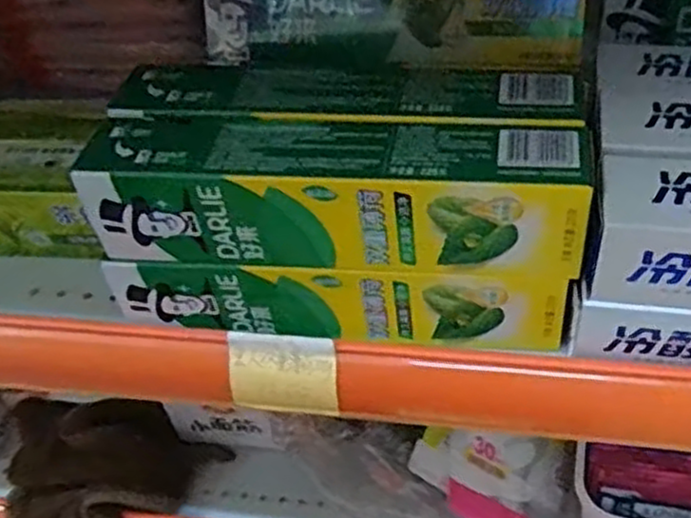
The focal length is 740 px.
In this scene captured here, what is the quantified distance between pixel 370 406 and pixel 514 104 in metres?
0.17

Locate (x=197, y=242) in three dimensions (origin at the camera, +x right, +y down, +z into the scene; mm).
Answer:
(-72, -8, 374)

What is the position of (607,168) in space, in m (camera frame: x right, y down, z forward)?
(0.114, -0.039, 0.312)

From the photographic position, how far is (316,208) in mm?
344

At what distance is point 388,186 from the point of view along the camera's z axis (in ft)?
1.06

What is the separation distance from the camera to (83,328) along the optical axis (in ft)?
1.38

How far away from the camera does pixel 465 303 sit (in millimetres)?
370

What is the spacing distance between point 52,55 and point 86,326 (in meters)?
0.31

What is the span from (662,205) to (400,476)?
0.34 metres

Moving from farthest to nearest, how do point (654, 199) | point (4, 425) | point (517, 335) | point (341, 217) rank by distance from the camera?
point (4, 425) > point (517, 335) > point (341, 217) > point (654, 199)

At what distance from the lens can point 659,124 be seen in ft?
1.07

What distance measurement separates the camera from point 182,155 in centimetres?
35.6

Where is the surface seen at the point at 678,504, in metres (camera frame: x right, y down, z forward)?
(0.262, 0.192, 0.571)

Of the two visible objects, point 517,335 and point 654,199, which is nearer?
point 654,199

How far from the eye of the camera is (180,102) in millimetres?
387

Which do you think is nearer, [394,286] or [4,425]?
[394,286]

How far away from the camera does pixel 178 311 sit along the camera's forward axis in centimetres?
41.1

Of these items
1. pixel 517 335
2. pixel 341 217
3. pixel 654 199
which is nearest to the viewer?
pixel 654 199

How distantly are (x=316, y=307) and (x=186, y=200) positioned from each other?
0.294 ft

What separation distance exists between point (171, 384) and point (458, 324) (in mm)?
164

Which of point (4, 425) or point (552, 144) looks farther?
point (4, 425)

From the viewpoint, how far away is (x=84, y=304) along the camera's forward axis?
1.516 ft

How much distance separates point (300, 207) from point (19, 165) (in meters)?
0.21
